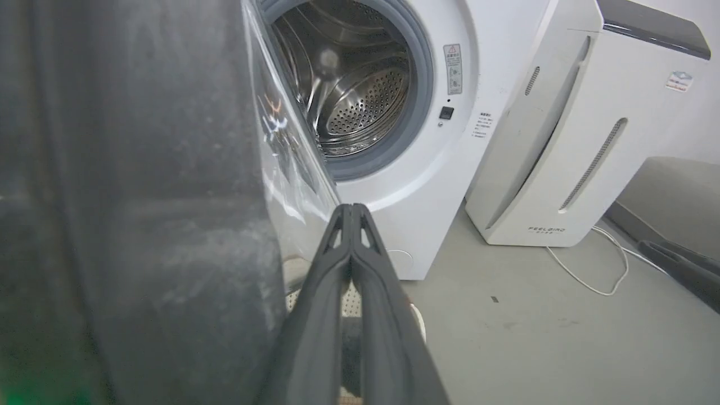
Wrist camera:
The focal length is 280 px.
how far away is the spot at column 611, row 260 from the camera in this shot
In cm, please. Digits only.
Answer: 98.8
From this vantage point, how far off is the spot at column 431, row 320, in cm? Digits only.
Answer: 68.4
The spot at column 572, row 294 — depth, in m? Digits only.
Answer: 0.826
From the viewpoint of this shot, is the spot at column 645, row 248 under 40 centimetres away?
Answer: no
